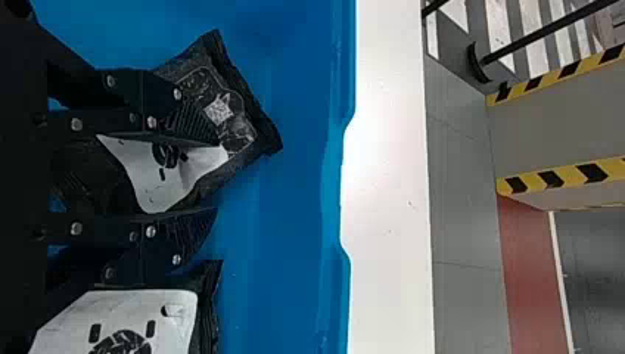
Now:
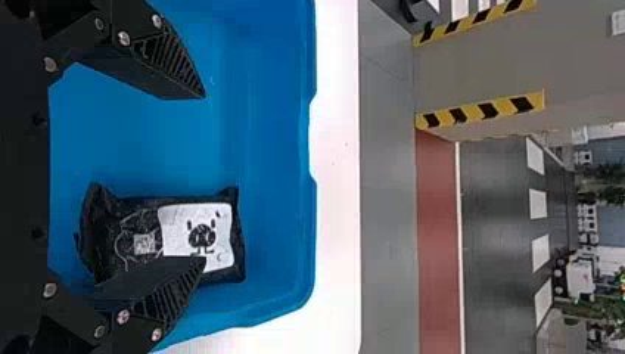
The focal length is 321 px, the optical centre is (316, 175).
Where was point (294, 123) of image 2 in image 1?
[318, 159]
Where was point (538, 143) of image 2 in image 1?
out of view
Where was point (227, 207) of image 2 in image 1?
[190, 296]
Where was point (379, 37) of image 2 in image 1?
[449, 98]
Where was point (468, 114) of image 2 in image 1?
[564, 177]
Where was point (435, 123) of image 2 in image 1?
[521, 188]
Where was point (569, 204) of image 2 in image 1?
out of view
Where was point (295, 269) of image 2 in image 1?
out of view
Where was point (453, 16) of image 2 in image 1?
[531, 76]
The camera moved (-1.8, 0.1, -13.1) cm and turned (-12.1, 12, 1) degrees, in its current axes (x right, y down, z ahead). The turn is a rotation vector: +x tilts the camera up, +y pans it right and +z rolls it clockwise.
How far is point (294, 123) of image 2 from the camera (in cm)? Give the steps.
In image 1: (318, 159)
Lens distortion: small
With the camera's turn undone = (318, 159) rotated by (12.1, -12, -1) degrees = (248, 88)
Parallax in x = 248 - 294 = -46 px
Pixels from centre = 248 - 316 = -68 px
Depth = (focal length * move right - pixels from centre * move ahead) / parallax = (321 * (-1.8) - (-68) * (-13.1)) / (-46) = (-577.8 - 890.8) / (-46) = -1468.6 / (-46) = 31.9 cm
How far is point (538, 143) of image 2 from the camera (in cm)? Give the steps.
In image 1: out of view, so can't triangulate
Depth by eye ~ 677.1 cm
